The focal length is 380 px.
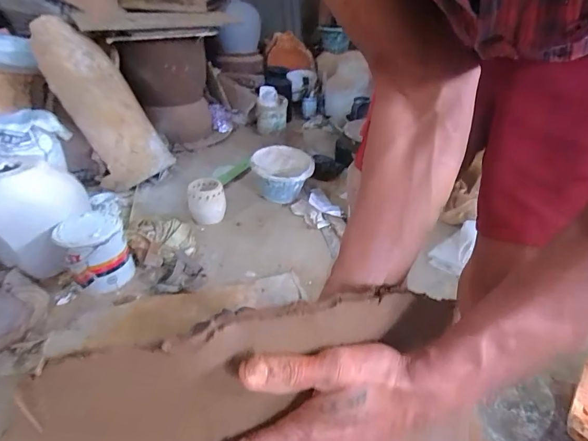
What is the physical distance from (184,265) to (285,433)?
3.681ft

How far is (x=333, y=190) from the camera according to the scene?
1.796 metres

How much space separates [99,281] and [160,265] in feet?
0.599

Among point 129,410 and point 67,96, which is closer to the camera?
point 129,410

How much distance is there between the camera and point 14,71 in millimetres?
1757

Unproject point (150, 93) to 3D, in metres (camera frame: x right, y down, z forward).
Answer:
(-0.699, -0.629, 1.981)

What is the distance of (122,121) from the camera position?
1762 millimetres

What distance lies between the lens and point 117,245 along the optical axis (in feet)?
4.053

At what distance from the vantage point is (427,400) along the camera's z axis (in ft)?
0.809

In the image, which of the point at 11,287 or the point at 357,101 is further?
the point at 357,101

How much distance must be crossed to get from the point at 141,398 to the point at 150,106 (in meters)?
1.930

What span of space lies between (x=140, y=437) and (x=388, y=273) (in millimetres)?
211

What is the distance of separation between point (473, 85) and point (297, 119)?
222.2cm

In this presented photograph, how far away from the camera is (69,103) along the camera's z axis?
64.39 inches

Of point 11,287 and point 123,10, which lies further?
point 123,10

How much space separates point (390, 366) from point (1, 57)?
2.117 metres

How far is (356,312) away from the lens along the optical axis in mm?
268

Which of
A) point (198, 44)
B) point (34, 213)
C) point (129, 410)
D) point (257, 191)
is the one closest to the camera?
point (129, 410)

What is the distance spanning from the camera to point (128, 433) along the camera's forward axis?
0.259 metres

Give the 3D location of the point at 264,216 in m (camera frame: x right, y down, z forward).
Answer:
(-0.118, -0.019, 1.639)

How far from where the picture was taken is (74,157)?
1723mm

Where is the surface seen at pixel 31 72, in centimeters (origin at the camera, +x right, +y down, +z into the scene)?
(-116.7, -66.3, 185.4)

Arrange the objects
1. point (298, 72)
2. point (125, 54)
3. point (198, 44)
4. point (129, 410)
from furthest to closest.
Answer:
point (298, 72), point (198, 44), point (125, 54), point (129, 410)
